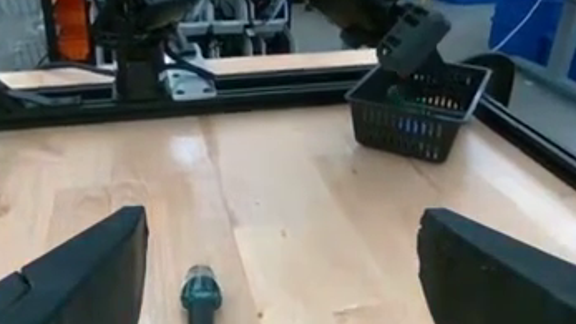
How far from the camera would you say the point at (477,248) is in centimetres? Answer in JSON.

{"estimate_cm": 8.8}

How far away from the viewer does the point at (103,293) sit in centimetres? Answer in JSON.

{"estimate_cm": 7.8}

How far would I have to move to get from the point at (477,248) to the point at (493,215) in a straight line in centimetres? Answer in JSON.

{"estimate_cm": 39.2}

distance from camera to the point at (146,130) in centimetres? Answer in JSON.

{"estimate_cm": 55.9}

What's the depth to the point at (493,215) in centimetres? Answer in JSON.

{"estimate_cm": 45.5}

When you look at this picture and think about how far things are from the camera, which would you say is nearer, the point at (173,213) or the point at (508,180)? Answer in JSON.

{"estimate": "point at (173,213)"}

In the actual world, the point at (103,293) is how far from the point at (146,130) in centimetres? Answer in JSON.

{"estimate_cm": 50.0}

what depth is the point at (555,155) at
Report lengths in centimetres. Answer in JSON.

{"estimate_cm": 51.3}

